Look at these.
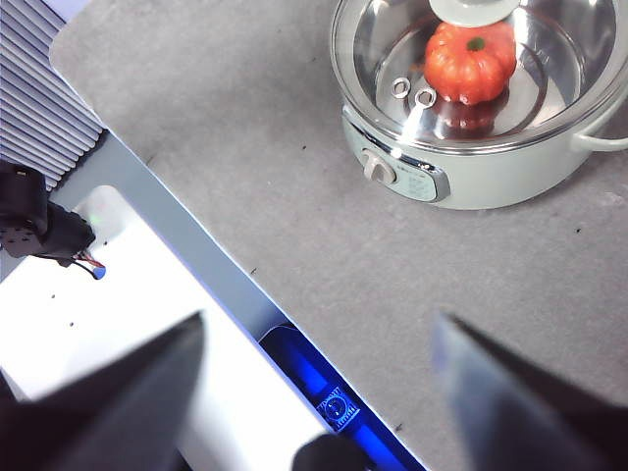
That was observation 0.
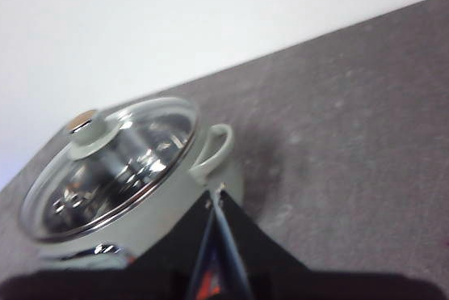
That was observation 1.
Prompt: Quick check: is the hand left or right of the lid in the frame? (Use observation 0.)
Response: Left

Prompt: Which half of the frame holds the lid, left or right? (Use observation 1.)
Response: Left

